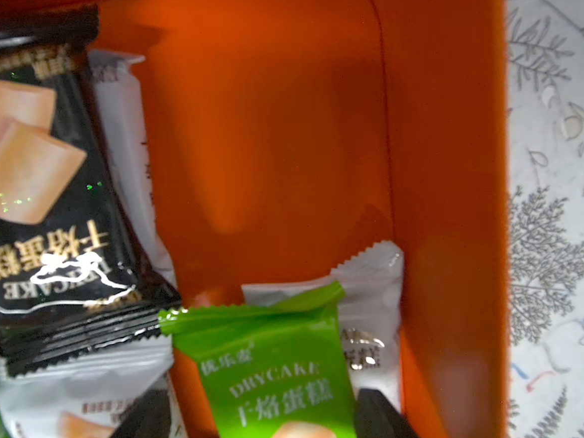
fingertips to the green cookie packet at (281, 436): 0.6 inches
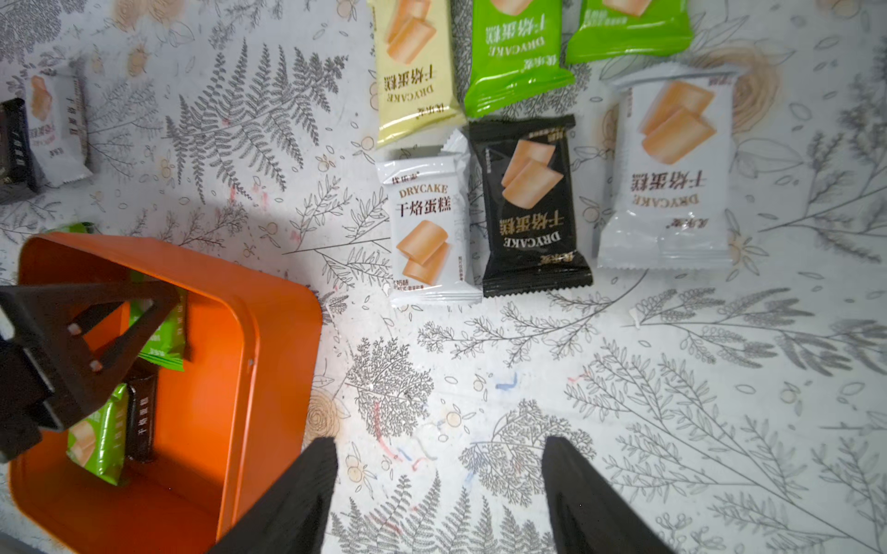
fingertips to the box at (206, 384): 9.0 inches
